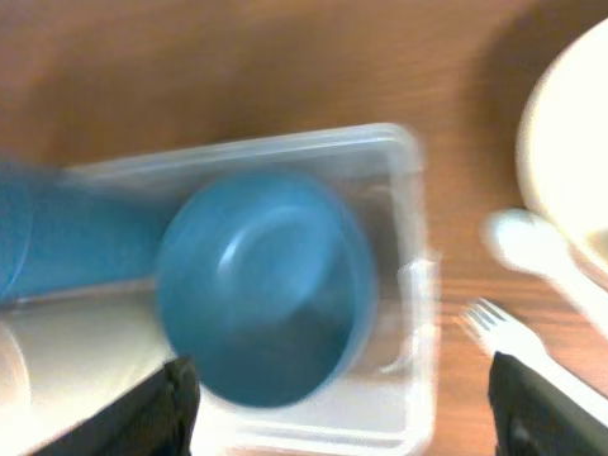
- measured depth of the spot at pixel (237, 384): 0.293 m
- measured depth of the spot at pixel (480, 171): 0.299 m
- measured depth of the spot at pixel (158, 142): 0.424 m
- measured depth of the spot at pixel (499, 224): 0.291 m
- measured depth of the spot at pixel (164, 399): 0.079 m
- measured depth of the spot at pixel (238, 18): 0.394 m
